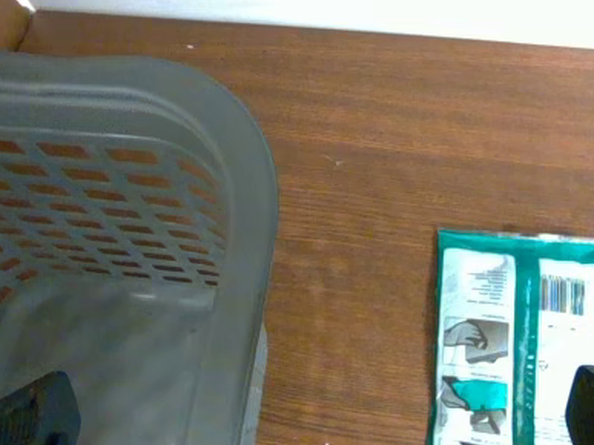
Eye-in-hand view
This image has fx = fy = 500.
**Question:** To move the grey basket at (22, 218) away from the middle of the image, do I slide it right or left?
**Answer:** Left.

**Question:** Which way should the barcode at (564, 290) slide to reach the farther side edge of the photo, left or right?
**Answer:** Left.

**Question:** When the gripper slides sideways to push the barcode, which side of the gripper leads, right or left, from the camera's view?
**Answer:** Right.

